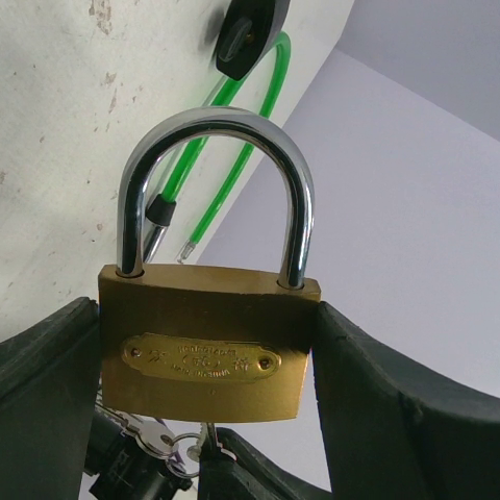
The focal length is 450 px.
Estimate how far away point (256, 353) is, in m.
0.137
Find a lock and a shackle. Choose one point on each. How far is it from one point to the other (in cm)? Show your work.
Lock: pixel (205, 327), depth ≈ 13.4 cm
Shackle: pixel (199, 122), depth ≈ 11.9 cm
Offset across the image ≈ 5.7 cm
Depth offset = 13.4 − 11.9 = 1.5 cm
Straight-line distance = √(offset across the image² + depth offset²) = √(5.7² + 1.5²) = 5.9 cm
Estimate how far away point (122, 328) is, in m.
0.135
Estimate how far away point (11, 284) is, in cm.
23.1
